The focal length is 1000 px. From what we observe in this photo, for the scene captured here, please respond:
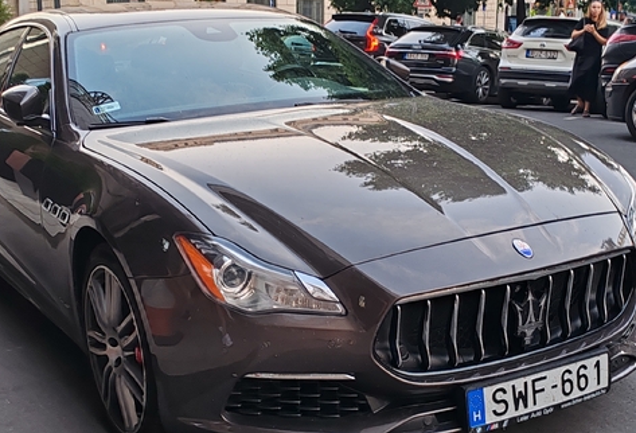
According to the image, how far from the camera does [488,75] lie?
1849 cm

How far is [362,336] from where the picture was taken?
2.70 meters

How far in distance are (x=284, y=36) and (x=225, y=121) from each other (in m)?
0.92

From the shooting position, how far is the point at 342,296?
2718 millimetres

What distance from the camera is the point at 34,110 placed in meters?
3.99

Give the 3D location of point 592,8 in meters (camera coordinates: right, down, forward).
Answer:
(4.00, -3.03, 14.55)

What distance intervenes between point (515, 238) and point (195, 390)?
1.03 metres

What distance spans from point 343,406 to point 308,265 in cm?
41

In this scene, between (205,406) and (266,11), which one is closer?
(205,406)

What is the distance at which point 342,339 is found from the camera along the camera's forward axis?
2699 millimetres

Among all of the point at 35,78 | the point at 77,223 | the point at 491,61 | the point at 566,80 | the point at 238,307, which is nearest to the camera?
the point at 238,307

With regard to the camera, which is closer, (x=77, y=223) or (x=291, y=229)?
(x=291, y=229)

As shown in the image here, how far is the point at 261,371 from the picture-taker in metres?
2.75

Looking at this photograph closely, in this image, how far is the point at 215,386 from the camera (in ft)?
9.20

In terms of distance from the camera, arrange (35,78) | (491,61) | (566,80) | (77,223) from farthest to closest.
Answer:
(491,61)
(566,80)
(35,78)
(77,223)

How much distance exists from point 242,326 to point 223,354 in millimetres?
104

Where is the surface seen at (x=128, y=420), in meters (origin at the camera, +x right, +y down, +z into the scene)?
(-0.61, 0.66, 3.23)

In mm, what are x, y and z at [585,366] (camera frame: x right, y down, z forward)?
(806, 451, 2995)

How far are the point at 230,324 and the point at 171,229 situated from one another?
0.37m

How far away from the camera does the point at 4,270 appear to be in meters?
4.51

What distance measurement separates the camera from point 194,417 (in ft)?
9.43

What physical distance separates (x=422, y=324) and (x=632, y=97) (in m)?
8.73

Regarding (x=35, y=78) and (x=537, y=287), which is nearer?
(x=537, y=287)
